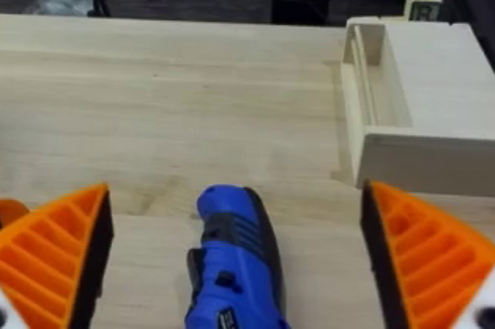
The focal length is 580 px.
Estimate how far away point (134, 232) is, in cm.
39.4
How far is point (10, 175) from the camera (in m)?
0.44
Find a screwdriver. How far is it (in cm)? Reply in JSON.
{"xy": [237, 290], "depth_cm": 30.9}
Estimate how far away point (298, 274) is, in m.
0.37
